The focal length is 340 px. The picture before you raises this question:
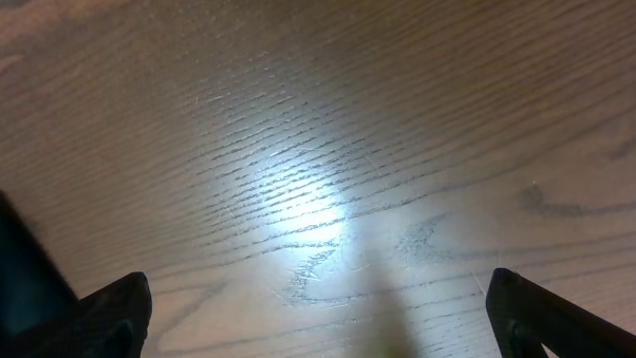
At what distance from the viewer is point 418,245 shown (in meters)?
0.230

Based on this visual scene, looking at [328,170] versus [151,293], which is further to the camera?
[151,293]

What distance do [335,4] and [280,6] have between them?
2.7cm

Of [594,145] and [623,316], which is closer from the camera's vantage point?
[594,145]

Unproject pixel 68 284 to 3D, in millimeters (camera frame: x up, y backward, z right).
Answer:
(-79, -255, -187)

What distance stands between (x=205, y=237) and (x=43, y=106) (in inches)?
4.77

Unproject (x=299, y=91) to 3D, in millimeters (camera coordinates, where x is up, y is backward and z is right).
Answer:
(48, -186, -10)

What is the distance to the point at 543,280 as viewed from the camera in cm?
24.1

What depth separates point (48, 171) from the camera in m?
0.212

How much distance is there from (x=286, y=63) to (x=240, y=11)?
0.034 m

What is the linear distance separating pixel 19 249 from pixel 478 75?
1.048 feet

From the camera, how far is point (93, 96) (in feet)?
0.624

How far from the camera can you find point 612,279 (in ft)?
0.784

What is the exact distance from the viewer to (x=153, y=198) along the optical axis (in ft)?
0.717

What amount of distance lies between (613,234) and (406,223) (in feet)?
0.444

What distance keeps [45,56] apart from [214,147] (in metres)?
0.100

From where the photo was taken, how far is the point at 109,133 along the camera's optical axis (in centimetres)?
20.0

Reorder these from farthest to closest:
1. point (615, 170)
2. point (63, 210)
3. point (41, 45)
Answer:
1. point (63, 210)
2. point (615, 170)
3. point (41, 45)

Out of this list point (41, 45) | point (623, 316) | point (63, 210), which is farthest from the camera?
point (623, 316)

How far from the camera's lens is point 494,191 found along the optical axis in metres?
0.210

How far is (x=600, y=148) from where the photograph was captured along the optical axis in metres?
0.196

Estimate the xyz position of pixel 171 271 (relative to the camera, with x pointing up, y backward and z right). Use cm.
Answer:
(-6.7, -24.6, -10.5)

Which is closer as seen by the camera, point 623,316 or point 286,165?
point 286,165
